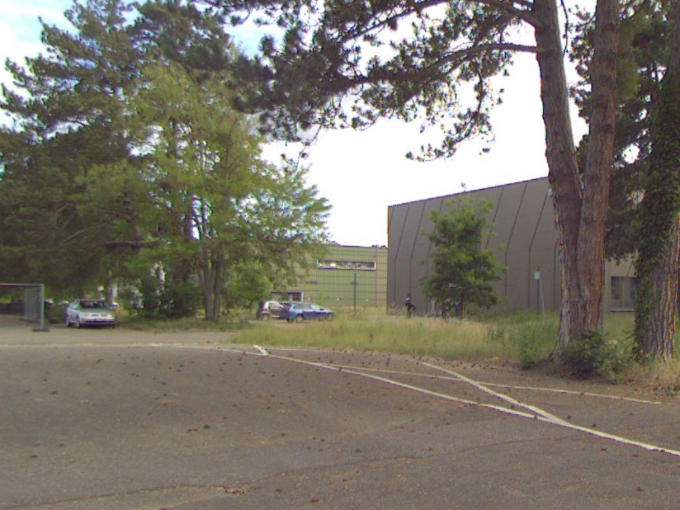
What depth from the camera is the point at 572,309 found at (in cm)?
1449

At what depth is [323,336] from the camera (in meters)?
22.8

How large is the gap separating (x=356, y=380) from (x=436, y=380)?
4.07 ft

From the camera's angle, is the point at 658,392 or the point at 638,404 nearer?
the point at 638,404

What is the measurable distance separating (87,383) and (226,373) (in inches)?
79.7

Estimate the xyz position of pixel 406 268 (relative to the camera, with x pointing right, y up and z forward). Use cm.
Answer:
(608, -118, 7260)

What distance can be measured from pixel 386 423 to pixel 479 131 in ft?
42.4

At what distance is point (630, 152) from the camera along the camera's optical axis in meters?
44.5

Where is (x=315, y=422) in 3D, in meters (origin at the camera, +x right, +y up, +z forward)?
(-0.24, -1.72, 8.68)

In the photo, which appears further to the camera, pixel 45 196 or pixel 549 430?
pixel 45 196

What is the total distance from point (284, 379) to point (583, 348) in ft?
17.1

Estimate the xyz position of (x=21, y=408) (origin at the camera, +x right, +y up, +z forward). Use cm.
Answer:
(-338, -160, 907)

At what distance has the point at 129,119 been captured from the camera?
143ft

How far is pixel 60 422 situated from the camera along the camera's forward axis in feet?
27.6

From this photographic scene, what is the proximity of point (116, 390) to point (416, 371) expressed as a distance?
4.82 metres

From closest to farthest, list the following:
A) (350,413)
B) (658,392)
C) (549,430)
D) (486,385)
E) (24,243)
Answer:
(549,430), (350,413), (658,392), (486,385), (24,243)

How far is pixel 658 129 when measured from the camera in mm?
14167

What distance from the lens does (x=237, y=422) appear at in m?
8.69

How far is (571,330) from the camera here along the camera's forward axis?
47.6 ft

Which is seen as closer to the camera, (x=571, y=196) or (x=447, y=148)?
(x=571, y=196)

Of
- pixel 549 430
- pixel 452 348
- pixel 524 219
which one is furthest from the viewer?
pixel 524 219

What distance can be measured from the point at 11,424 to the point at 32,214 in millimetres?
37256

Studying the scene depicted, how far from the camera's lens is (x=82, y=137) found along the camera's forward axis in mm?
46191
